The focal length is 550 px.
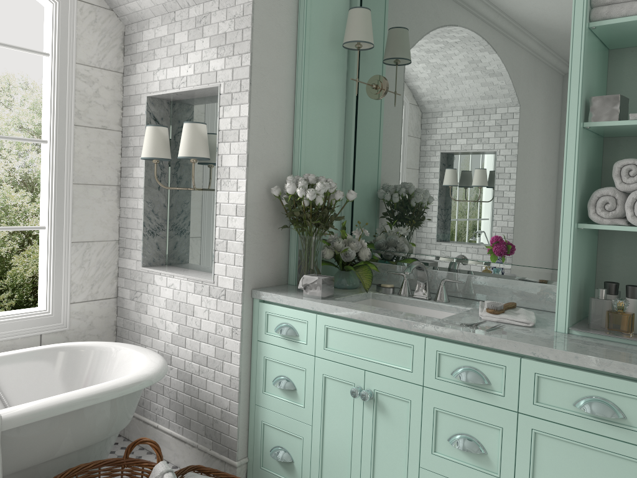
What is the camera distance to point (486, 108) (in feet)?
9.58

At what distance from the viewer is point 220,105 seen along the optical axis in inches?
120

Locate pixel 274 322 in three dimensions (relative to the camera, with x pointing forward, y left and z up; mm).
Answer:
(2916, 235, -565)

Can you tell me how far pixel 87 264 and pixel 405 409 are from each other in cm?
224

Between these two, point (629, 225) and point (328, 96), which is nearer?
point (629, 225)

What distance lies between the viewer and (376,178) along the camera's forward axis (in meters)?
3.36

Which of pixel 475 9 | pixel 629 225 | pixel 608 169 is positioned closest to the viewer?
pixel 629 225

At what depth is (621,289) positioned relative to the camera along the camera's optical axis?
253 cm

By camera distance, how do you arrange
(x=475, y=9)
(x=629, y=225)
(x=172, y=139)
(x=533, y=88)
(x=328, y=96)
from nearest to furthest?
1. (x=629, y=225)
2. (x=533, y=88)
3. (x=475, y=9)
4. (x=328, y=96)
5. (x=172, y=139)

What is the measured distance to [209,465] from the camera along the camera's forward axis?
3130mm

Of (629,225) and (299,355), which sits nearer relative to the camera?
(629,225)

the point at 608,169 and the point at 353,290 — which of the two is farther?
the point at 353,290

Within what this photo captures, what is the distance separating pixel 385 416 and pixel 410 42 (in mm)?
2060

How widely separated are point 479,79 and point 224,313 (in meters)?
1.87

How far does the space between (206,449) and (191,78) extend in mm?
2127

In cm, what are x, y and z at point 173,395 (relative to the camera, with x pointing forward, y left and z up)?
(333, 88, -109)

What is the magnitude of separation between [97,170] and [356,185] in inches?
65.6

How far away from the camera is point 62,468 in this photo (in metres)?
2.48

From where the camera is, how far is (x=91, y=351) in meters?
3.16

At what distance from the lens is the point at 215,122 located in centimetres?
336

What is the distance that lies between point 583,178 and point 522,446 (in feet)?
3.66

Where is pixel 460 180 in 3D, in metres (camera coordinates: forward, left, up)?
(3.02, -0.77, 0.19)

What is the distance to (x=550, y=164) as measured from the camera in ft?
8.92
